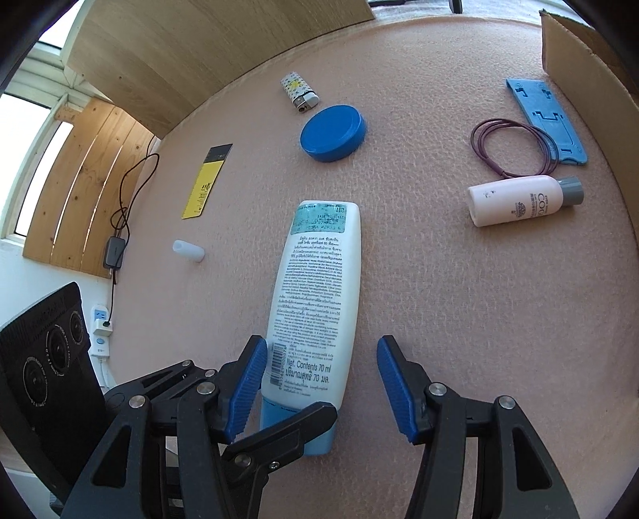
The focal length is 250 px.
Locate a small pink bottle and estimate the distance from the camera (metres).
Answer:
(523, 200), 0.082 metres

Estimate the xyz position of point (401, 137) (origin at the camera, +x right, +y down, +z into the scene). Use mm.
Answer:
(54, -93, 138)

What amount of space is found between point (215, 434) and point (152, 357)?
27.3 cm

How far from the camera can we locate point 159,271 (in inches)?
10.79

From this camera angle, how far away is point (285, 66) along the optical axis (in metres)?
0.236

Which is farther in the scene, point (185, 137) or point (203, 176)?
point (185, 137)

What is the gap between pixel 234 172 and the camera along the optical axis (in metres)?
0.223

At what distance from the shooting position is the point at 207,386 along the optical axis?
0.075 metres

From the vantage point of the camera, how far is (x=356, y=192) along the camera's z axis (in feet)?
0.484

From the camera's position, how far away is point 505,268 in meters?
0.097

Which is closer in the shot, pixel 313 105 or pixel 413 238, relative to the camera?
pixel 413 238

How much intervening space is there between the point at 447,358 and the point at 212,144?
0.341 m

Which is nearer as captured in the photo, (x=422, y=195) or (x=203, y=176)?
(x=422, y=195)

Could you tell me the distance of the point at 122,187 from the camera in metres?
0.449

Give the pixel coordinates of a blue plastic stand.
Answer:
(546, 120)

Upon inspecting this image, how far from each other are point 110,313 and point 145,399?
49.4 cm

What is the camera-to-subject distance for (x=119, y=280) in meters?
0.388

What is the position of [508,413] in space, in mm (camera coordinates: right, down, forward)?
(63, 46, 55)

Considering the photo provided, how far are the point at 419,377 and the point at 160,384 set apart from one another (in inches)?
5.83
